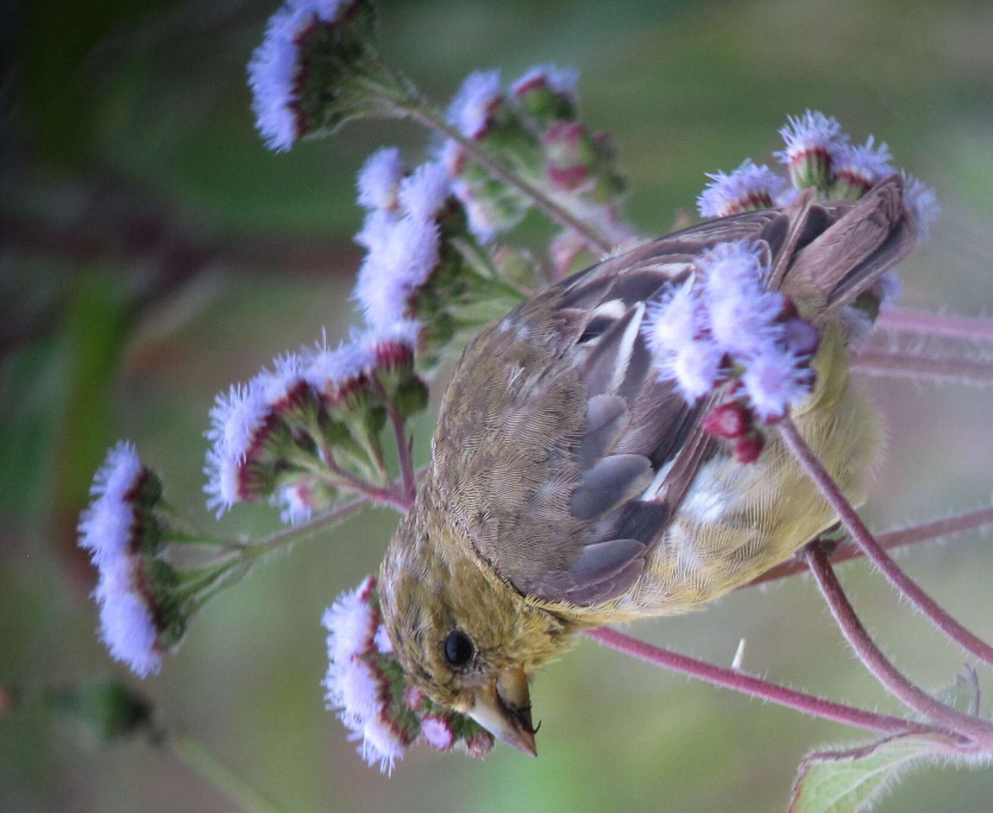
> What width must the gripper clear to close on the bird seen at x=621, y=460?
0.050 meters
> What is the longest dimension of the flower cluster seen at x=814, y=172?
0.032 meters
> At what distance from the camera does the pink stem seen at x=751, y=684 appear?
0.198 meters
